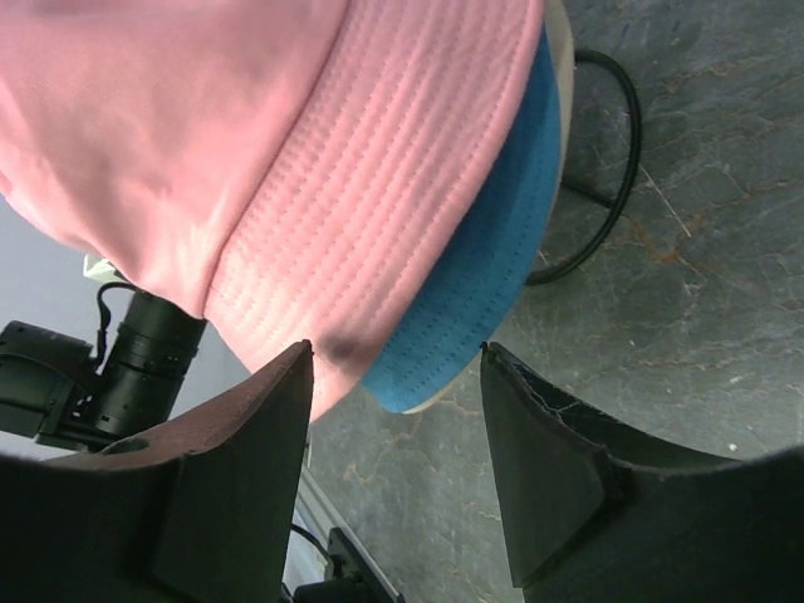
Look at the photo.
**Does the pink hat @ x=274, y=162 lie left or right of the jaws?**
Left!

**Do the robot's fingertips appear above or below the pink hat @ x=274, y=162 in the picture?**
In the picture, the robot's fingertips are below the pink hat @ x=274, y=162.

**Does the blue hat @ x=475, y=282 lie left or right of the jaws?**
Right!

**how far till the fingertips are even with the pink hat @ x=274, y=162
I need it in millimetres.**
47 millimetres more.

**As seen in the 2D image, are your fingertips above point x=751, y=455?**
Yes.

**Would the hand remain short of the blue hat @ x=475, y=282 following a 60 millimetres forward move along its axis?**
No.

